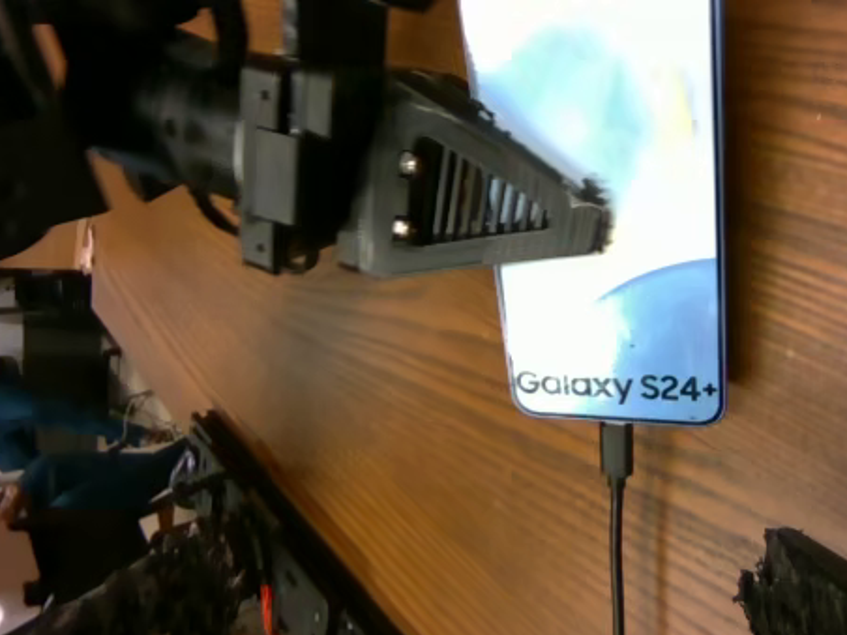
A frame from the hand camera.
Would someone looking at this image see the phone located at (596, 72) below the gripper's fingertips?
no
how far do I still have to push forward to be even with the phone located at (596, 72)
5.2 in
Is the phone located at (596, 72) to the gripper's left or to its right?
right
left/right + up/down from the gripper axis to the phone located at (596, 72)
1.1 in to the right and 2.6 in up
